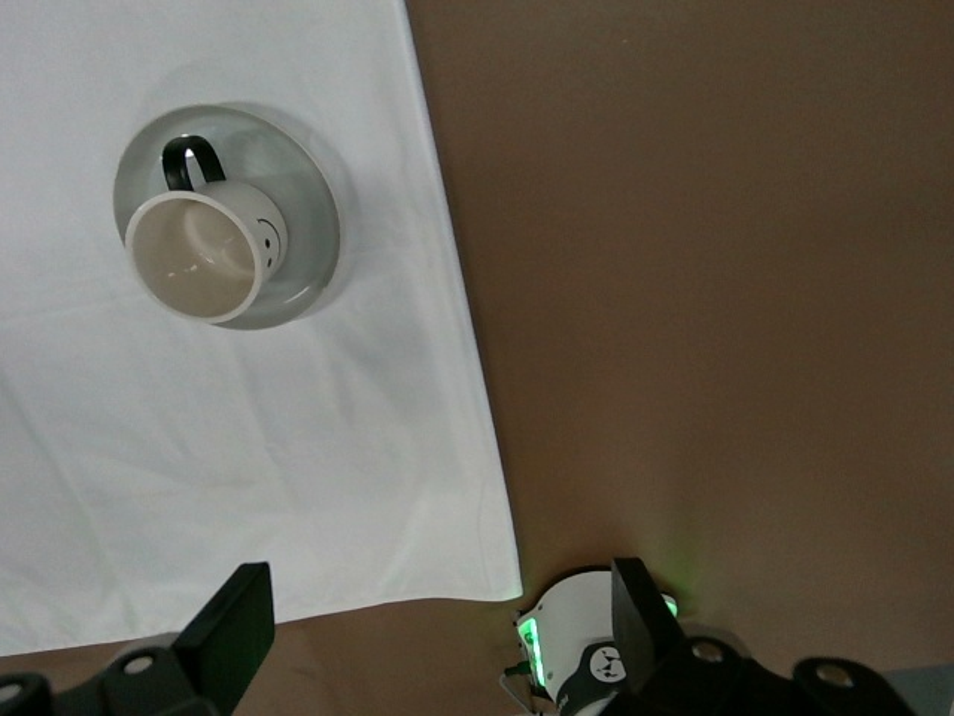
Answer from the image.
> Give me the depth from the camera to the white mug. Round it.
0.50 meters.
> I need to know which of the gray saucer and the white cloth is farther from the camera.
The white cloth.
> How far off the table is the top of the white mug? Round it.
0.09 meters.
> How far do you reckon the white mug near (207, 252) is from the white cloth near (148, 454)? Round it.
0.24 meters.
